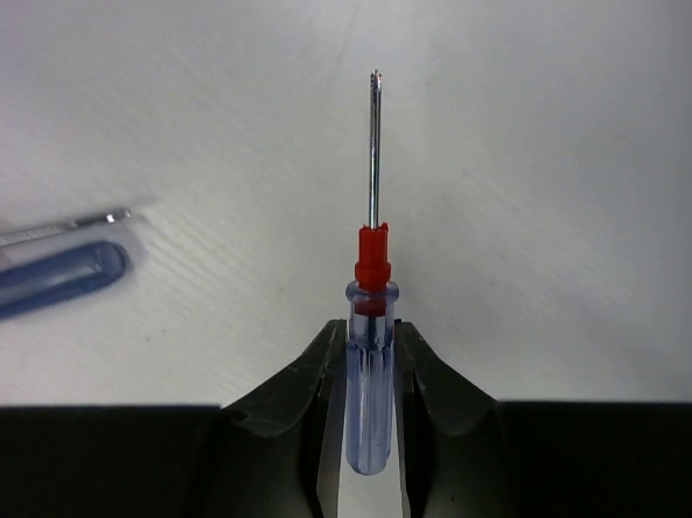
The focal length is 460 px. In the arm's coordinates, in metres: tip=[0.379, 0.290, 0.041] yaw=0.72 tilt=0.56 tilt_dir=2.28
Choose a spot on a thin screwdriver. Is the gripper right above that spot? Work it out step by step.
Thin screwdriver: pixel (371, 294)
Where the gripper would land: (369, 330)
Offset right in the picture: about 0.001 m
Offset up in the picture: about 0.018 m
Picture right, in the arm's axes = (cos(yaw), sin(yaw)) = (cos(0.72), sin(0.72)) = (0.752, 0.659)
Picture up, in the arm's axes = (-sin(yaw), cos(yaw)) = (-0.659, 0.752)
Move = offset right * picture right + offset up * picture up = 0.001 * (0.752, 0.659) + 0.018 * (-0.659, 0.752) = (-0.011, 0.014) m
New position = tip + move = (0.379, 0.290) + (-0.011, 0.014) = (0.368, 0.304) m
Distance to move = sqrt((-0.011)^2 + 0.014^2) = 0.018 m
Lined up (within 0.02 m)? 0.018 < 0.02, so yes
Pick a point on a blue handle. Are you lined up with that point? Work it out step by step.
Blue handle: pixel (55, 279)
Where the gripper would land: (369, 330)
Offset right in the picture: about -0.115 m
Offset up in the picture: about 0.012 m
Picture right, in the arm's axes = (cos(yaw), sin(yaw)) = (cos(0.72), sin(0.72)) = (0.752, 0.659)
Picture up, in the arm's axes = (-sin(yaw), cos(yaw)) = (-0.659, 0.752)
Move = offset right * picture right + offset up * picture up = -0.115 * (0.752, 0.659) + 0.012 * (-0.659, 0.752) = (-0.094, -0.067) m
New position = tip + move = (0.379, 0.290) + (-0.094, -0.067) = (0.285, 0.223) m
Distance to move = sqrt((-0.094)^2 + (-0.067)^2) = 0.115 m
Lined up (within 0.02 m)? 0.115 >= 0.02, so no
